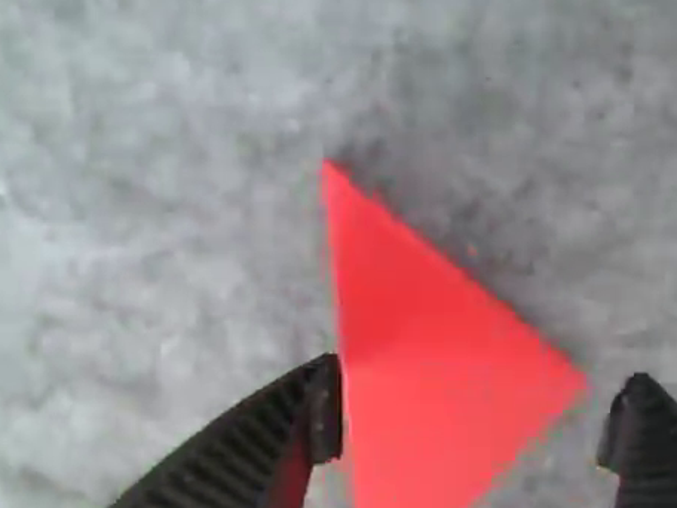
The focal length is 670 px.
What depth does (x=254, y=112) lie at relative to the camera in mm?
130

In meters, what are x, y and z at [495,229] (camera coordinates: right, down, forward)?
(0.032, -0.005, 0.134)

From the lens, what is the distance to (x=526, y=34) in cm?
12.5

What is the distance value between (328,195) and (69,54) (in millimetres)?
54

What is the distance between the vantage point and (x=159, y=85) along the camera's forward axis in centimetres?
13.0

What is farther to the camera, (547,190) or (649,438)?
(547,190)

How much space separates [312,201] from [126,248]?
3.9 centimetres

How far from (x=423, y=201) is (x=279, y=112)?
3.3 centimetres

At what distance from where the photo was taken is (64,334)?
0.143 m

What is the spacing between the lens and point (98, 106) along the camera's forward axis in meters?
0.131

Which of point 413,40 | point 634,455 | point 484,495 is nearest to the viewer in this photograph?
point 634,455

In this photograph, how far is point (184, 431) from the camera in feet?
0.486

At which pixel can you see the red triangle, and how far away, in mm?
[434, 358], 135 mm

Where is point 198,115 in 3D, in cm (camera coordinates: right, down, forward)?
(-2.7, -2.6, 13.1)

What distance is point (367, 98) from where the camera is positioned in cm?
12.9

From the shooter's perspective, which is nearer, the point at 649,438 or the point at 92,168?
the point at 649,438

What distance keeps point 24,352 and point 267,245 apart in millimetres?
56

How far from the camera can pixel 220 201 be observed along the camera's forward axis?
13.5 cm
